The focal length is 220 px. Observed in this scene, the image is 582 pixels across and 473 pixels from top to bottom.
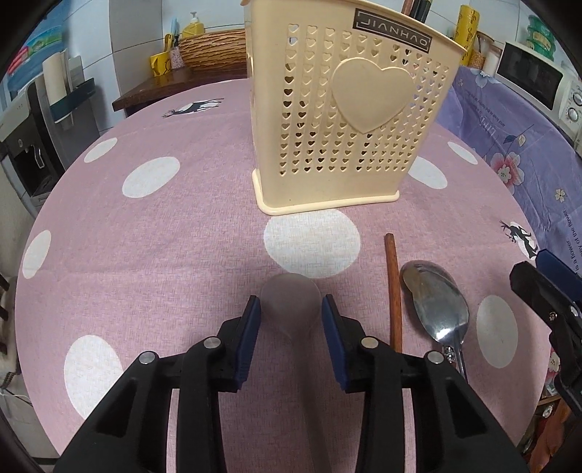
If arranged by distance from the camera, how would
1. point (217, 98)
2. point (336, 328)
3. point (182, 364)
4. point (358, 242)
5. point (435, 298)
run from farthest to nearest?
point (217, 98)
point (358, 242)
point (435, 298)
point (336, 328)
point (182, 364)

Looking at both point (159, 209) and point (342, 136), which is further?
point (159, 209)

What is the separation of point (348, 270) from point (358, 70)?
0.123 metres

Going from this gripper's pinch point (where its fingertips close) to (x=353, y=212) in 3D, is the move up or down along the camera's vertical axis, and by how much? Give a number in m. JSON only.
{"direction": "up", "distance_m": 0.061}

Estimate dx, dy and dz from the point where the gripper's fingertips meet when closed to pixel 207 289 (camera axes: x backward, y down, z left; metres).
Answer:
(-0.001, -0.007, 0.053)

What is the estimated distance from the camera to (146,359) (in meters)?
0.060

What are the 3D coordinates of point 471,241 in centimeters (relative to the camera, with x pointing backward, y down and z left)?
(-17.0, -0.3, -18.0)

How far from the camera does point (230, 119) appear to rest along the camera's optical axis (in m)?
0.270

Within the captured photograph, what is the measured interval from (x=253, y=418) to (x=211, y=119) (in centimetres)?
33.9

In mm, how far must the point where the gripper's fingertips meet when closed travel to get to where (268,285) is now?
18

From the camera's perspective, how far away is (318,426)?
88mm

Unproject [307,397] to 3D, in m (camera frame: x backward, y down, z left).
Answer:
(-0.098, 0.082, -0.008)

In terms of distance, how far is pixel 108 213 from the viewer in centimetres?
16.2

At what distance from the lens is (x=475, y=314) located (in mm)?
126

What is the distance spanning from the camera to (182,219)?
6.40 inches

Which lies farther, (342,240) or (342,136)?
(342,240)

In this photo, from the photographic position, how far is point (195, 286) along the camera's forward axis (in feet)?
0.431

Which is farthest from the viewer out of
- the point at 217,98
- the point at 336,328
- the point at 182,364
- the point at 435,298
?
the point at 217,98

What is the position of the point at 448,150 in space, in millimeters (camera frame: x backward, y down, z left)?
(-287, -160, -267)

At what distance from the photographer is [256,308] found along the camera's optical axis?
0.108 m

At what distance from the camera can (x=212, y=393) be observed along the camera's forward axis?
5.4 centimetres

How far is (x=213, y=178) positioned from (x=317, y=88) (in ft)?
0.432

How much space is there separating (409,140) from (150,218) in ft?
0.704

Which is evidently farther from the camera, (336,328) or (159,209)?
(159,209)

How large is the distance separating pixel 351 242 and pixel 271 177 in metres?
0.073

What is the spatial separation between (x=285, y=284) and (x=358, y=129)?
0.105 metres

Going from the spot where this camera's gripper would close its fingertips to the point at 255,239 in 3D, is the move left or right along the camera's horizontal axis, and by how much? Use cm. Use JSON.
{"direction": "left", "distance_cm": 2.5}
